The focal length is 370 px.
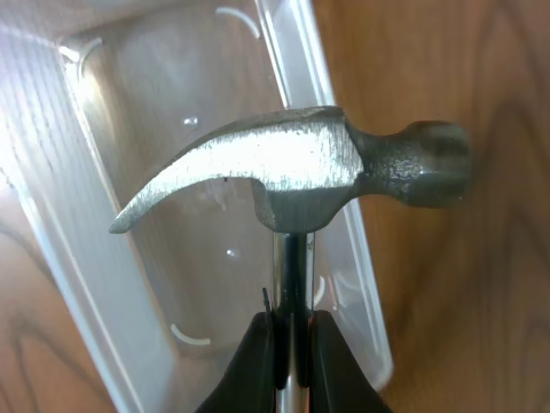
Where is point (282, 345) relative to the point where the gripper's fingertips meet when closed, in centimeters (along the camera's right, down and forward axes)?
(-0.1, -0.2, -1.0)

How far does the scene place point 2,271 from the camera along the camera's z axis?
12.45 inches

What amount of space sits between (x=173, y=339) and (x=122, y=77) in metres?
0.232

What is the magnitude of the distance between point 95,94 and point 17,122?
0.208 ft

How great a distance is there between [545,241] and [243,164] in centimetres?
42.0

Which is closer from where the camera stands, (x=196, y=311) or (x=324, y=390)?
(x=324, y=390)

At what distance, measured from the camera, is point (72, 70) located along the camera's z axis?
0.291 metres

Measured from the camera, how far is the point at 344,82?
1.037 ft

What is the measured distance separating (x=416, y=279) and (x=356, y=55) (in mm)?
220

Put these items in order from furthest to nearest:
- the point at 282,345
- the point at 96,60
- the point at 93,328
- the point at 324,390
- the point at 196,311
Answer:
the point at 196,311 → the point at 96,60 → the point at 93,328 → the point at 282,345 → the point at 324,390

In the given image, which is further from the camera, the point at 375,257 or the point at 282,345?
the point at 375,257

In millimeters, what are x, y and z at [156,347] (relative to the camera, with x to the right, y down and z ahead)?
(-109, 130, 347)

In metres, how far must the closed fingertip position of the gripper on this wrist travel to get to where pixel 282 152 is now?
0.050

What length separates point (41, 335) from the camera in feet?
1.090

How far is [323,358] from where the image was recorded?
71 mm

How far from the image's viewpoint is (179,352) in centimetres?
35.1

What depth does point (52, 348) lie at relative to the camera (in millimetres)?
336

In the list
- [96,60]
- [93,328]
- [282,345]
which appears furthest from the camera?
[96,60]

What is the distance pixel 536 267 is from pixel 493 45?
231mm

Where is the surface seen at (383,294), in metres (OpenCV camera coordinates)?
(0.107, 0.087, 0.365)

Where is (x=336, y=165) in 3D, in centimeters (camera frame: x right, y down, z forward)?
(1.2, -0.8, 7.1)

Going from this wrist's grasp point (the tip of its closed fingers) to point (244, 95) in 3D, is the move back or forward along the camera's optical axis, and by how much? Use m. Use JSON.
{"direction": "forward", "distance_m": 0.214}

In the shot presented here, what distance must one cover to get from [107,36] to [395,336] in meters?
0.377

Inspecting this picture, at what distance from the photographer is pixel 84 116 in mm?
299

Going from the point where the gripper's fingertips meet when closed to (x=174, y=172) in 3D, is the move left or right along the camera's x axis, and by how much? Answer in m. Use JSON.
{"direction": "left", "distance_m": 0.024}

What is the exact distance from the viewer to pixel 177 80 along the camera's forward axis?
301mm

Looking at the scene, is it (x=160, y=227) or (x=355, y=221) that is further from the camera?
(x=160, y=227)
